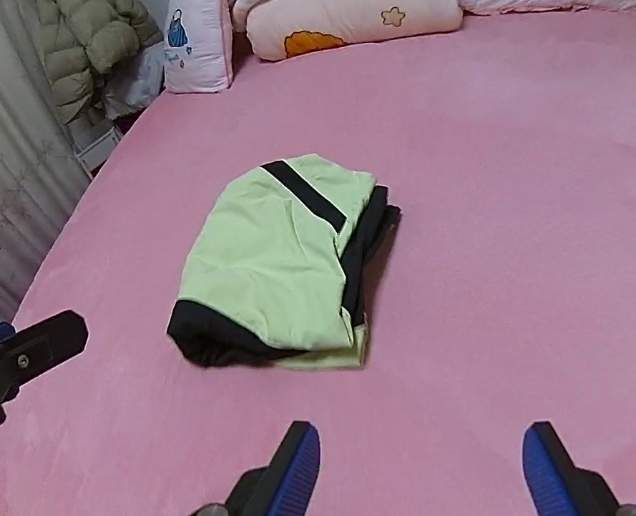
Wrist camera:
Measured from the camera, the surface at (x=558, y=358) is 38.8 centimeters away.
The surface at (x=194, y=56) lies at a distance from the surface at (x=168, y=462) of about 111.5 centimeters.
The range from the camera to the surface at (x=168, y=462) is 46.8 centimeters.
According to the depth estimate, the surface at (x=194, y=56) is 118.6 centimeters from the camera.
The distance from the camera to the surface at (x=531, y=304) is 44.1 centimeters.
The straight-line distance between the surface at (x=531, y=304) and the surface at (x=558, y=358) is 7.3 centimeters.
